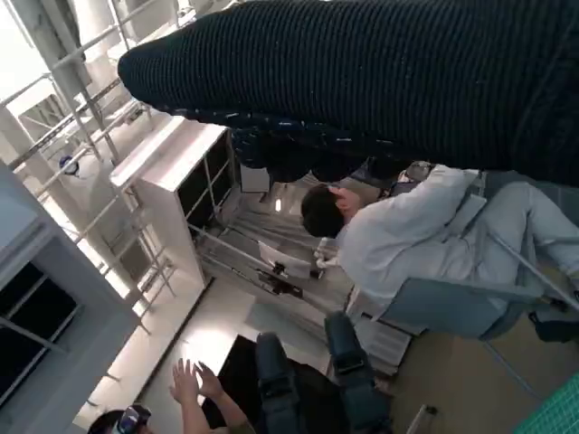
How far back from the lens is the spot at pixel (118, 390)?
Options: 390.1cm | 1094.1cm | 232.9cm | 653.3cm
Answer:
390.1cm
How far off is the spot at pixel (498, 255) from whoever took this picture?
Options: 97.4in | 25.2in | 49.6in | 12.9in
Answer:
49.6in
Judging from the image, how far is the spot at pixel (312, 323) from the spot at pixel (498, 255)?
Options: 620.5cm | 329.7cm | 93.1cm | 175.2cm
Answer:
329.7cm
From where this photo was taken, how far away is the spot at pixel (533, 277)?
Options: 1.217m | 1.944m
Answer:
1.217m
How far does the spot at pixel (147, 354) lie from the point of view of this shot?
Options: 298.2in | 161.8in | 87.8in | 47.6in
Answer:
161.8in
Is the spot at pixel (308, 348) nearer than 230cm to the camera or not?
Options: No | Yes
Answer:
No
